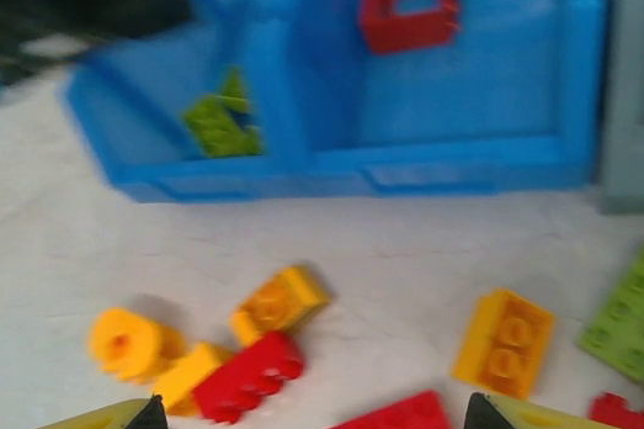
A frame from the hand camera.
### Which direction, left or right, do you sweep the green brick near (x=639, y=323) to get it farther from the gripper, as the camera sees it?
Right.

### If this image had been mistakenly mirrored left-to-right, on which side of the green brick near (x=639, y=323) would the yellow square brick near (x=292, y=296) appear, right or left?
Right.

